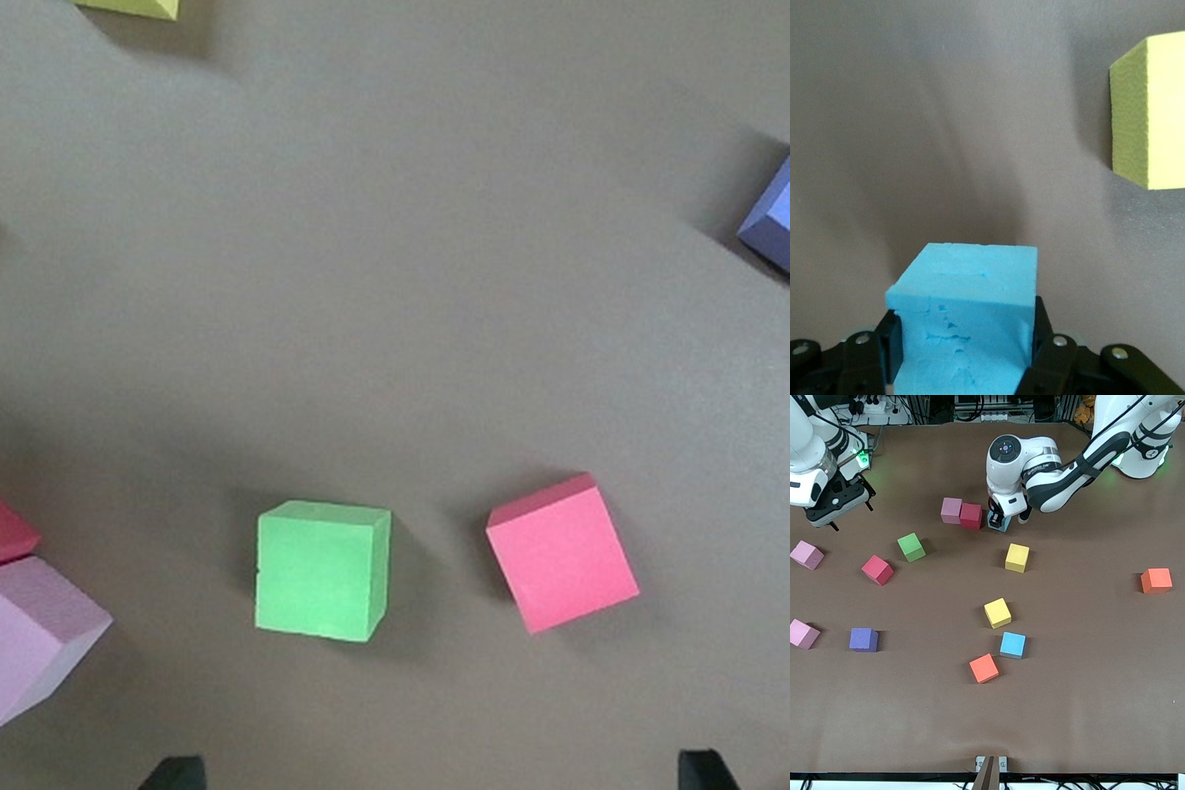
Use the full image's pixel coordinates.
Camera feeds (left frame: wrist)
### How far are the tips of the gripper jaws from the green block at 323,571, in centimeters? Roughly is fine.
25 centimeters

